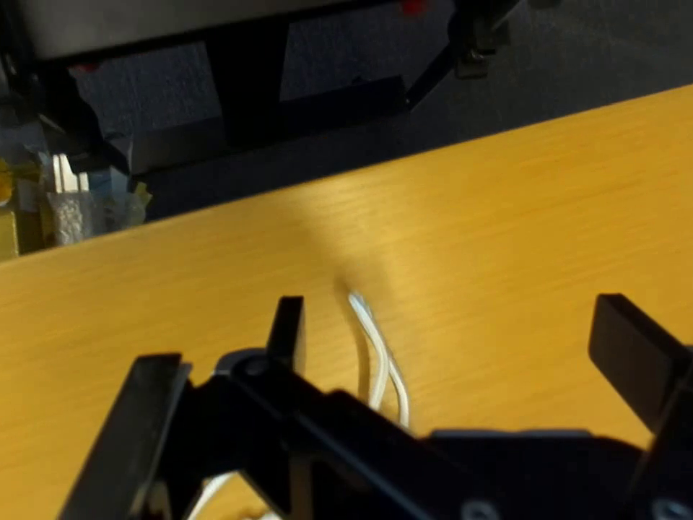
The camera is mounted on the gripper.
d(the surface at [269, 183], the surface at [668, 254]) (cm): 77.3
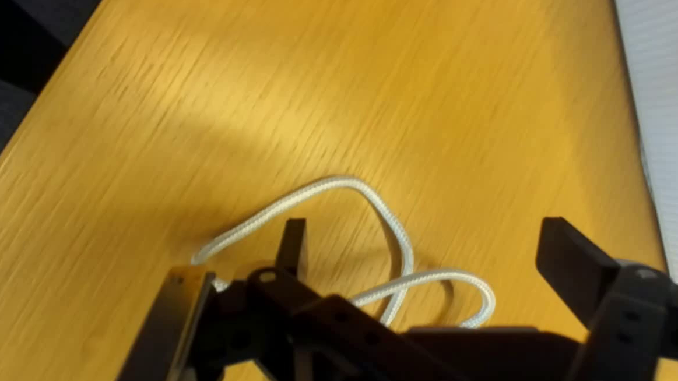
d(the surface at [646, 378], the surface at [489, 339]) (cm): 2.8
